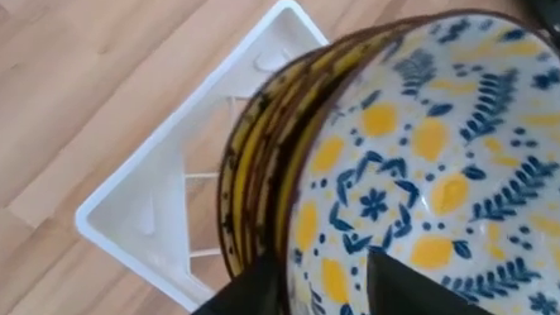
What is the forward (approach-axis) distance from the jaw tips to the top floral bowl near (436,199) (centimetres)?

The top floral bowl near (436,199) is 4.9 cm ahead.

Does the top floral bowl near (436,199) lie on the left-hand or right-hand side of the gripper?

right

